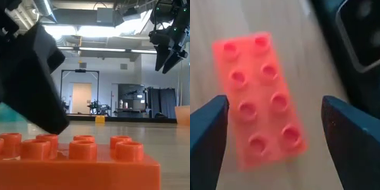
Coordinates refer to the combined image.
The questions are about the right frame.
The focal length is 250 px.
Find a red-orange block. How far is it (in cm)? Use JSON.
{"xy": [258, 101], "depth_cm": 12.9}
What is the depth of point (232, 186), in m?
0.128
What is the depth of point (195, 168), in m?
0.066
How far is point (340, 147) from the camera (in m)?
0.087
